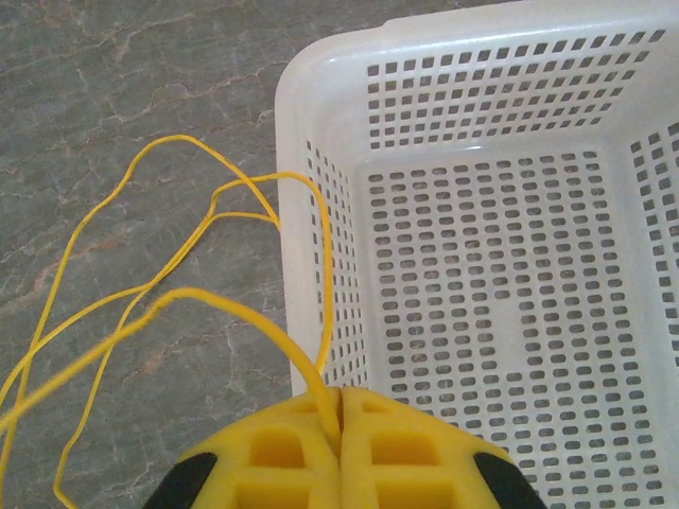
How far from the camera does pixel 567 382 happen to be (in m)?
0.28

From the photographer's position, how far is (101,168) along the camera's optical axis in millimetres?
334

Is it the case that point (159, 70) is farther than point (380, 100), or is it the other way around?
point (159, 70)

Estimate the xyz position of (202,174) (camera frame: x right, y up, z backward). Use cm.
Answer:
(-11.2, 6.1, -32.7)

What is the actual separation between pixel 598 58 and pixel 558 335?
177mm

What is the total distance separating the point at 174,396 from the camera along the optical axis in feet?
1.00

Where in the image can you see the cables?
(159, 302)

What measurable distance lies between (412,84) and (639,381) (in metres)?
0.25

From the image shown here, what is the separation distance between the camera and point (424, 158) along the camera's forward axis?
1.011 ft

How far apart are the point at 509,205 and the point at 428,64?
0.13 meters

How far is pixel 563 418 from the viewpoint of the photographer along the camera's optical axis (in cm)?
28.1

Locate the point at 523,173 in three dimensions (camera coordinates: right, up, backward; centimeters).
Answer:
(13.4, 5.8, -30.7)

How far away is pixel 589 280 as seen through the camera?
0.29m

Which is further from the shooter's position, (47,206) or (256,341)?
(47,206)

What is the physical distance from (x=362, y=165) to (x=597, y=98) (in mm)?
162

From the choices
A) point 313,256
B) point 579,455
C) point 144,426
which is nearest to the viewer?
point 313,256

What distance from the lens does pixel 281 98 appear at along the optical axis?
0.718ft

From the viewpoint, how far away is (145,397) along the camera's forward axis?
12.05 inches
